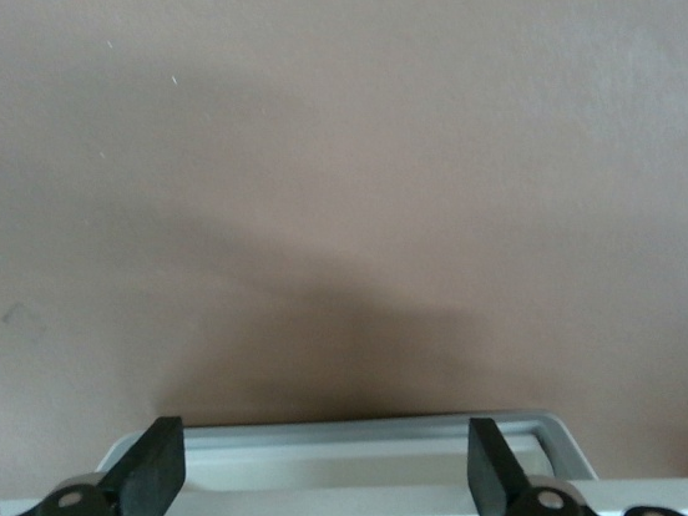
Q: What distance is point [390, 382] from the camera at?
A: 12.0 in
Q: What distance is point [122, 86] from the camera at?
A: 10.0 in
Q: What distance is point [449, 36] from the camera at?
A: 9.2 in
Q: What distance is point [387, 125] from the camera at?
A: 9.9 in
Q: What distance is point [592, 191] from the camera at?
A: 10.0 in
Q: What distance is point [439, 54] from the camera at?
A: 9.3 in
